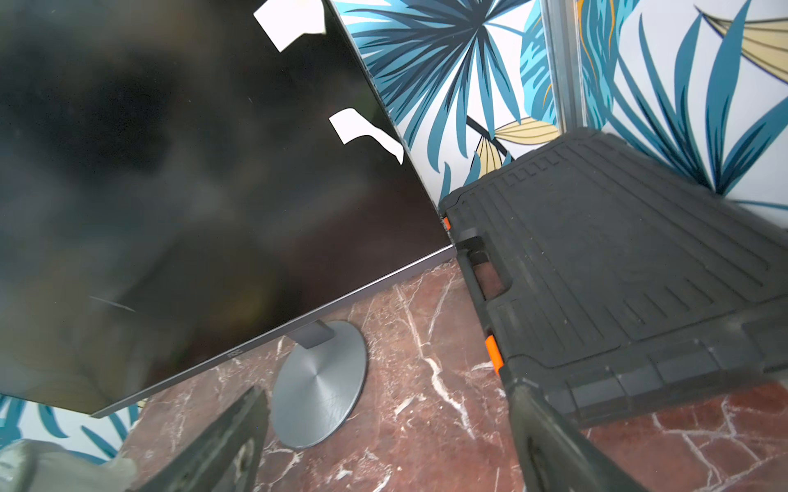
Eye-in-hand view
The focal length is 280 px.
Left or right of the claw is the black case @ (636, 318)? right
How far away along the pointing direction is the black case @ (636, 318) from the gripper fingertips? (in cm) Round it. 14 cm
